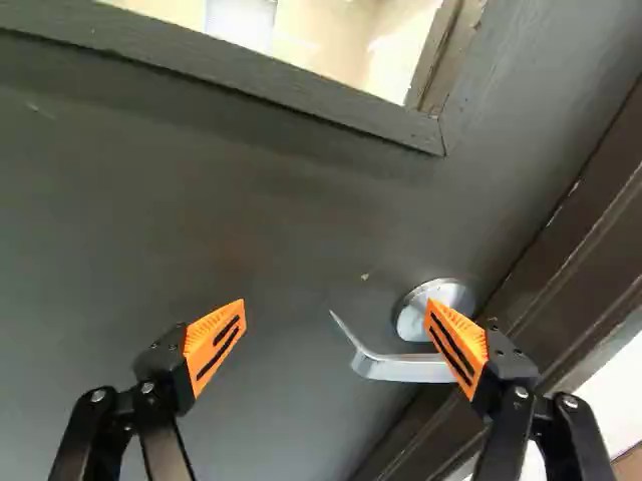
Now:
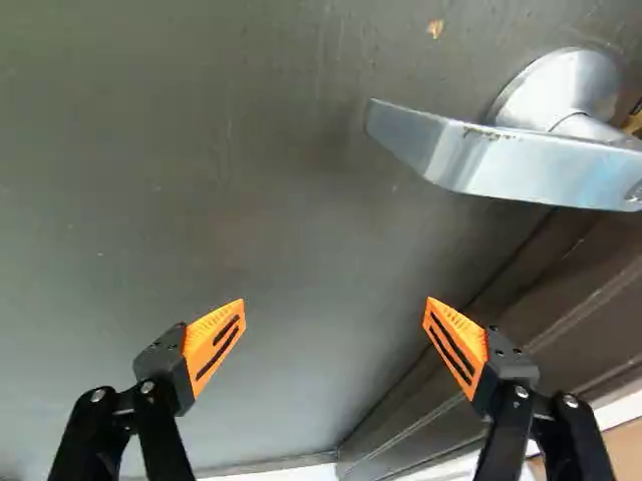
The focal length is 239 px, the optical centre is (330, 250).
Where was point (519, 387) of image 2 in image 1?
on the gripper
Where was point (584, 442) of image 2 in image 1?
on the gripper
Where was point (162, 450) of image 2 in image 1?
on the gripper
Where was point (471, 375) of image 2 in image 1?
on the gripper
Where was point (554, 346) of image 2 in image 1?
[447, 420]
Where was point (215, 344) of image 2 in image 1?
on the gripper
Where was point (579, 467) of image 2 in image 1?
on the gripper
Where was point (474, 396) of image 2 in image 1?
on the gripper
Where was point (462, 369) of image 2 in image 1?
on the gripper
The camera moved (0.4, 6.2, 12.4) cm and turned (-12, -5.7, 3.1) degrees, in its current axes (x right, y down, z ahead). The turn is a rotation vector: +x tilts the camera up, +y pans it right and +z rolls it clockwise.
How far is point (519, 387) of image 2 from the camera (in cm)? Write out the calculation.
In image 1: it moves with the camera, so can't triangulate
Estimated depth ≈ 10.8 cm
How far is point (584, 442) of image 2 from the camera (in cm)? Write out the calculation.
In image 1: it moves with the camera, so can't triangulate
Estimated depth ≈ 8.1 cm
